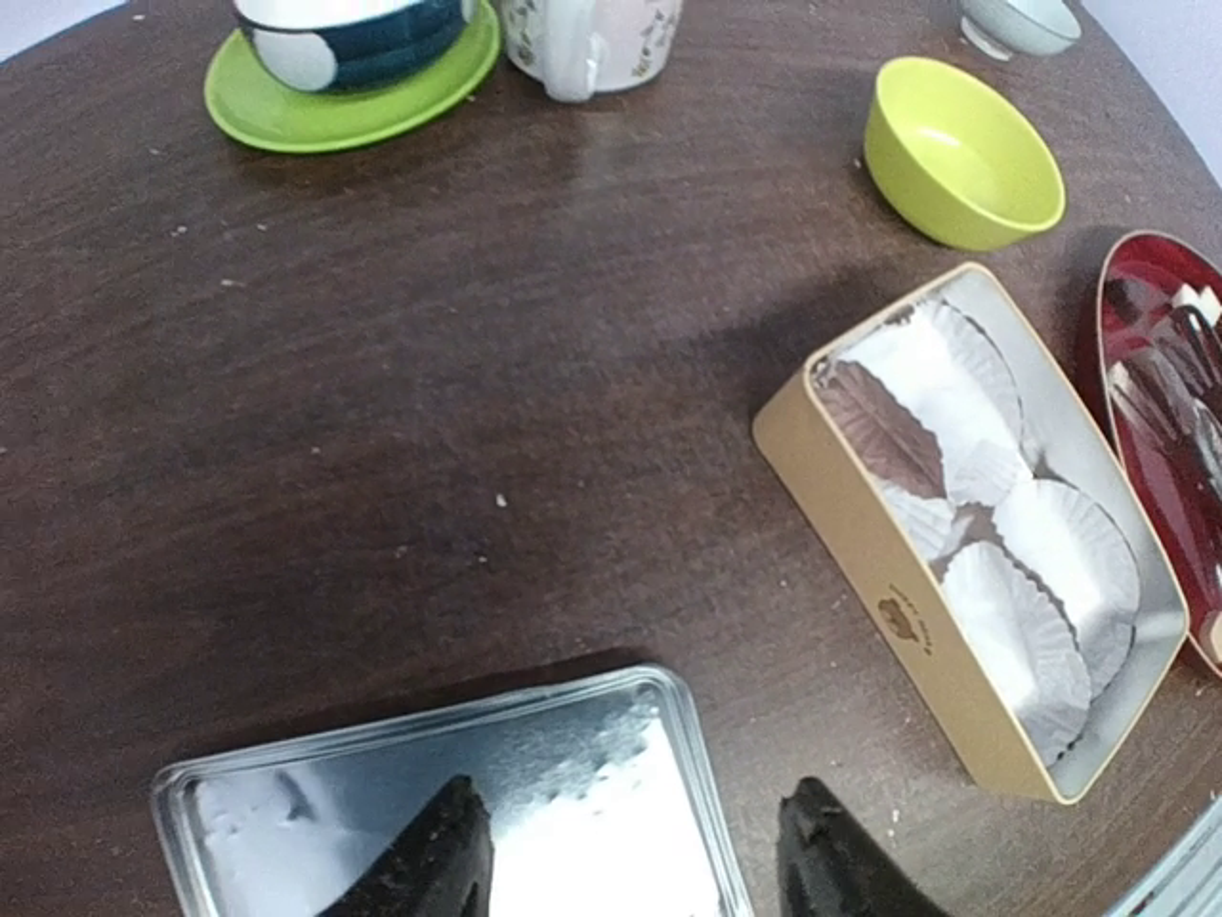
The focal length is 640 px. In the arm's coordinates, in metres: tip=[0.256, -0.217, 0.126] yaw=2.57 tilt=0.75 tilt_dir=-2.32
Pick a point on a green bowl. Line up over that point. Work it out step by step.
Green bowl: at (957, 157)
Where the gripper would land: (577, 743)
Offset right in the picture ≈ 0.197 m
Offset up in the picture ≈ 0.285 m
Picture right, in the arm's axes = (cos(yaw), sin(yaw)) = (cos(2.57), sin(2.57)) = (-0.841, 0.541)
Picture up, in the arm's axes = (-sin(yaw), cos(yaw)) = (-0.541, -0.841)
Move = offset right × picture right + offset up × picture up = 0.197 × (-0.841, 0.541) + 0.285 × (-0.541, -0.841) = (-0.320, -0.133) m
Goal = tip + move = (0.256, -0.217) + (-0.320, -0.133) = (-0.064, -0.350) m
Length of the move = √((-0.320)² + (-0.133)²) = 0.347 m
Lined up already (within 0.02 m)? 0.347 ≥ 0.02, so no
